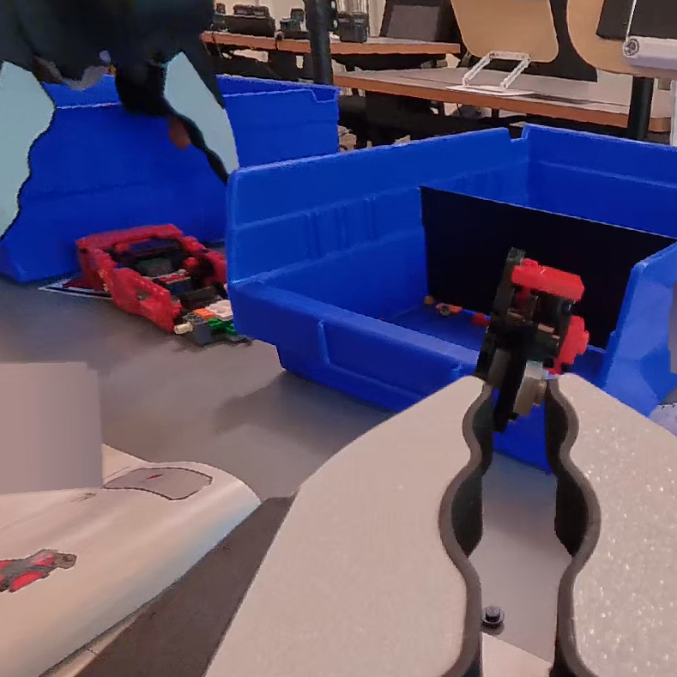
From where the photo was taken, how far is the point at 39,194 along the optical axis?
513mm

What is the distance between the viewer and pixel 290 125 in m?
0.611

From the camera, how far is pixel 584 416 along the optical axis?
0.340 ft

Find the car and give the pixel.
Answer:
(153,275)

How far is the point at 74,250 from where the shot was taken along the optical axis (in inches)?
21.12

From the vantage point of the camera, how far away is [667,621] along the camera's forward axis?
6.5 cm

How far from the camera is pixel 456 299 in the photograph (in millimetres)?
458

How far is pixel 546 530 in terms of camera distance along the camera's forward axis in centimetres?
25.4

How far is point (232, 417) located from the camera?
0.358 m
